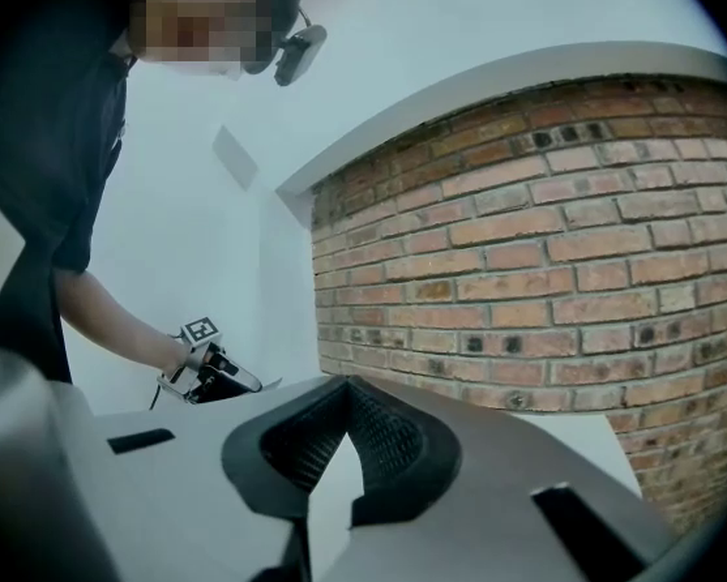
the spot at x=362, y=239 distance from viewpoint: 56.4 cm
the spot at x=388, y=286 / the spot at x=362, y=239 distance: 16.3 cm
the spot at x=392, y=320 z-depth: 50.6 cm
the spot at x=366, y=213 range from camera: 55.4 cm
